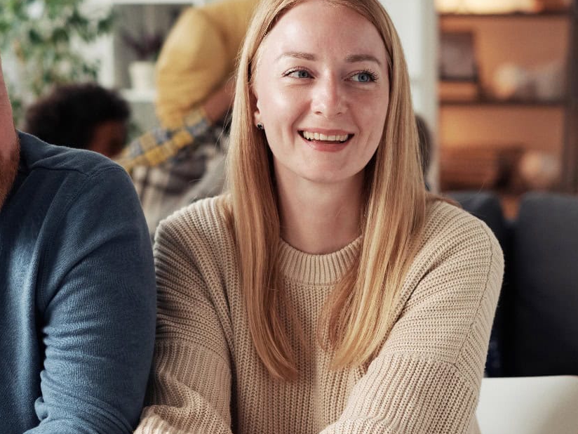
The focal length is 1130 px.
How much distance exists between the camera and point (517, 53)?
20.9 feet

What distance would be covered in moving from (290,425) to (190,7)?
3.96m

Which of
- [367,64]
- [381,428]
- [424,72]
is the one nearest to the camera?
[381,428]

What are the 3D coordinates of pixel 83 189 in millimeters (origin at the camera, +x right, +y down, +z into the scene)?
(-239, -32, 1316)

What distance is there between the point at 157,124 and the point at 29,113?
1.88m

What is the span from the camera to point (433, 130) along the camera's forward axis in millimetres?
4340

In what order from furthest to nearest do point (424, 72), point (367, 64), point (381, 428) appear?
point (424, 72) > point (367, 64) > point (381, 428)

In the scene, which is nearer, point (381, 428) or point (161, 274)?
point (381, 428)

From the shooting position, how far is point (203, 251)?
57.5 inches

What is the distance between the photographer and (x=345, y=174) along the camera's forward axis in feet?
4.70

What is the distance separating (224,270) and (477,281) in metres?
0.33

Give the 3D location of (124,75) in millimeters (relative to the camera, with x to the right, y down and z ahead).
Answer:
(-765, -657, 5299)

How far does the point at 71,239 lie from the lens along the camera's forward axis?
4.20 ft

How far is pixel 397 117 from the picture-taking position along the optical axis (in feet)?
4.85

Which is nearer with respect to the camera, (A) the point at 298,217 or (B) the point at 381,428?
(B) the point at 381,428

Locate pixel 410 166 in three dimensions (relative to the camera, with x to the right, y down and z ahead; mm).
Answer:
(158, -66, 1478)

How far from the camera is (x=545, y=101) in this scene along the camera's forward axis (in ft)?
20.5

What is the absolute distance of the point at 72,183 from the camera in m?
1.32

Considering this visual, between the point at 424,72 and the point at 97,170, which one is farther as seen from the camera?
the point at 424,72

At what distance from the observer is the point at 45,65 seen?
4823 mm

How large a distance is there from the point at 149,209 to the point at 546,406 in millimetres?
1762

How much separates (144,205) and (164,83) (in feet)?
1.80

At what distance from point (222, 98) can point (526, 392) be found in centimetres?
199
